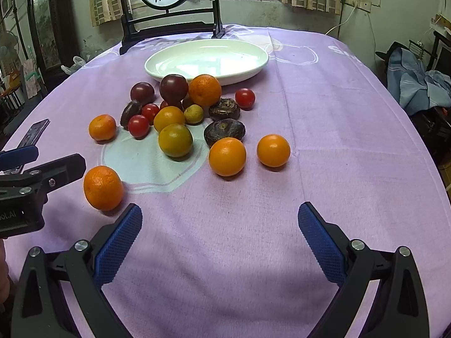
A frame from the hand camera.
<question>If you scatter-plot the objects' pixel coordinates on matplotlib's default y-up axes without inverting them, which of the red cherry tomato at 245,96 or the orange at 103,188 is plotted lower?</question>
<answer>the red cherry tomato</answer>
<question>If you faced the camera, which of your ears, right or left, would be nearer to the orange at 103,188?</question>
<answer>right</answer>
<question>If the gripper traveled in a straight line from the camera to each object, which trip would be shorter, the orange at 103,188 or the red cherry tomato at 245,96?</question>
<answer>the orange</answer>
<question>For a person facing the camera, which one is on their left, the orange at 103,188 or the red cherry tomato at 245,96?</question>
<answer>the red cherry tomato</answer>
